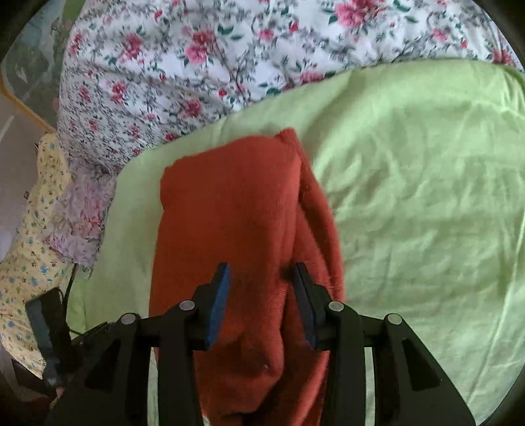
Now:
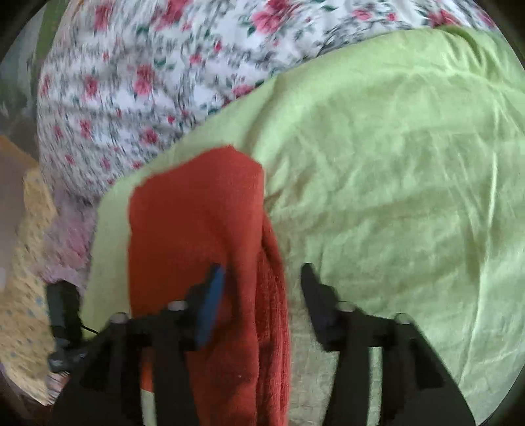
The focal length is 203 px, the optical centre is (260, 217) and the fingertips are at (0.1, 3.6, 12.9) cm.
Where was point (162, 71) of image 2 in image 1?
[225, 40]
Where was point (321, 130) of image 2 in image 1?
[396, 137]
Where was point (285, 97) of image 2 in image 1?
[364, 94]
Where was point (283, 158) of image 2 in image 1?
[356, 155]
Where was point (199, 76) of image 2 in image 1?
[265, 53]
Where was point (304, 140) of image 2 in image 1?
[379, 142]
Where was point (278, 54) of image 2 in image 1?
[356, 49]
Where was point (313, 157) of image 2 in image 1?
[386, 161]
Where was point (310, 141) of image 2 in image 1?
[385, 144]
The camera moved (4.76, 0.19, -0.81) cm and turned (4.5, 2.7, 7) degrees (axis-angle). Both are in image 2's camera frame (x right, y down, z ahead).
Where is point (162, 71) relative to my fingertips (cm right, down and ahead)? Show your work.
In image 1: (225, 40)
Lens distortion: too large to triangulate
Depth: about 16.8 cm
Right of the camera: about -11.4 cm
Down from the camera: about -16.8 cm
From the fingertips = (right, down, depth) - fingertips = (-11.4, -16.8, 16.8) - (0.1, 3.6, 12.9) = (-11.5, -20.4, 3.9) cm
Between the fingers? no
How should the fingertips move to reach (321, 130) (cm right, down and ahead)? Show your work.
In image 1: (396, 137)
Lens distortion: too large to triangulate
Depth: about 14.8 cm
Right of the camera: about 4.8 cm
Down from the camera: about -7.0 cm
From the fingertips = (right, down, depth) - fingertips = (4.8, -7.0, 14.8) - (0.1, 3.6, 12.9) = (4.7, -10.6, 1.9) cm
Between the fingers? no
